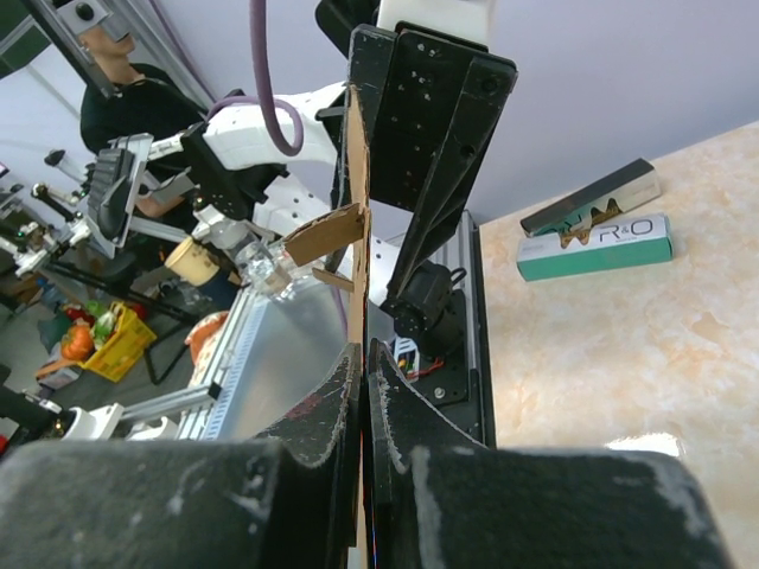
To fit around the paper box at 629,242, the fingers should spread 0.055 m.
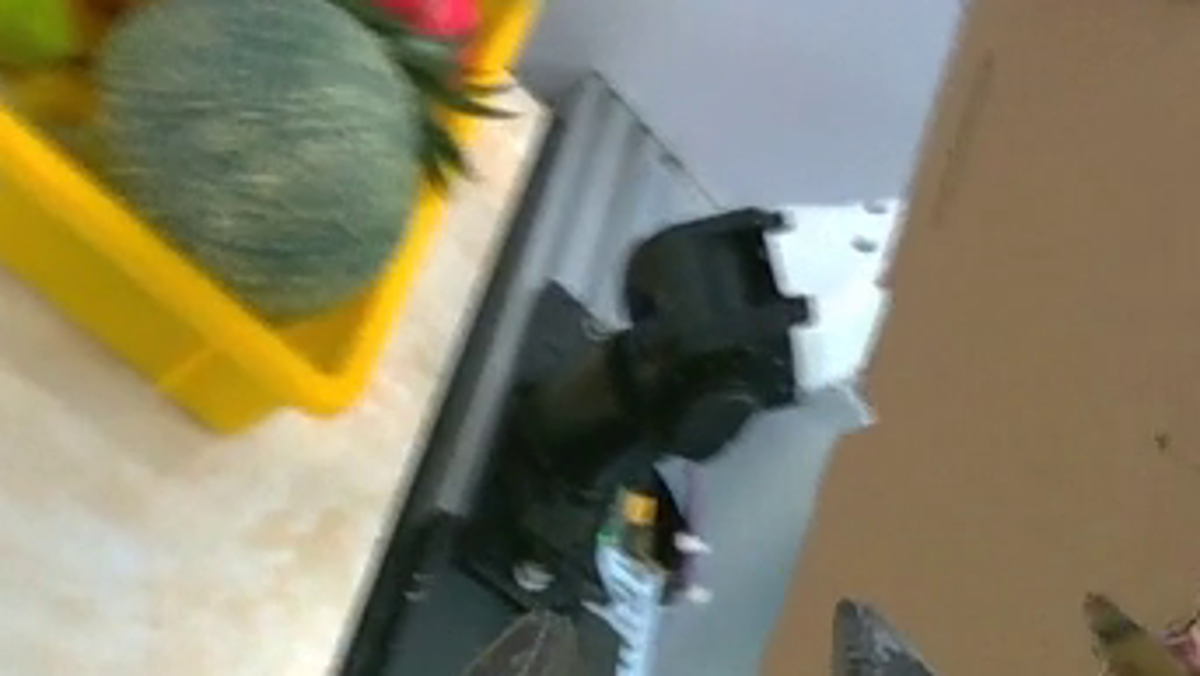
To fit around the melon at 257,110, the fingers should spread 0.113 m.
